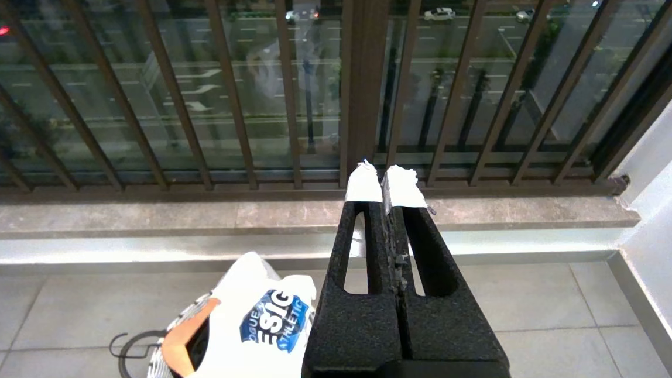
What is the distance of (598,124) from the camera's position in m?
0.91

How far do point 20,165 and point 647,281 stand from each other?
6.016 ft

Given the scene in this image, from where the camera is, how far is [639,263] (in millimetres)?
1142

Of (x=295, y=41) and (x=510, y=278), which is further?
(x=510, y=278)

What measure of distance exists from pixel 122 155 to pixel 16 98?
23.9 cm

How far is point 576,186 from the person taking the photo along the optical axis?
1.06 metres

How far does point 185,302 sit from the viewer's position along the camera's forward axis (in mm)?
1214

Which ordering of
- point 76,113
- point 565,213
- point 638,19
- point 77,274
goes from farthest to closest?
point 77,274 → point 565,213 → point 76,113 → point 638,19

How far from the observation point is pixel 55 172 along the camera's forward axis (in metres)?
1.04

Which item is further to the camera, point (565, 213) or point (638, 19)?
point (565, 213)

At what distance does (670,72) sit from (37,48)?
4.429 feet

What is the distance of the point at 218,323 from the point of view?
2.644ft

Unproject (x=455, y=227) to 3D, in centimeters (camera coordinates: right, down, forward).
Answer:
(34.2, 10.7, 106.9)

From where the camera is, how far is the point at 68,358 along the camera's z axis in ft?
3.66

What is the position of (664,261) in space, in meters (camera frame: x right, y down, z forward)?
(0.946, 0.208, 1.055)

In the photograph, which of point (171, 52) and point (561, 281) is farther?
point (561, 281)

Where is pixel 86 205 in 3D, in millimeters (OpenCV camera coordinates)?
(-711, 47, 1116)

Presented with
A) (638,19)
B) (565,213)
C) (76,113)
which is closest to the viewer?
(638,19)

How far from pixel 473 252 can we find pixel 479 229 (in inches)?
6.41

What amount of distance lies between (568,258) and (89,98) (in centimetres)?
144.7

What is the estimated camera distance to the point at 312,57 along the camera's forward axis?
2.704 ft

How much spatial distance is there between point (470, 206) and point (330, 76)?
0.55 meters

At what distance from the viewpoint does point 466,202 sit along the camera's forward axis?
3.607 feet
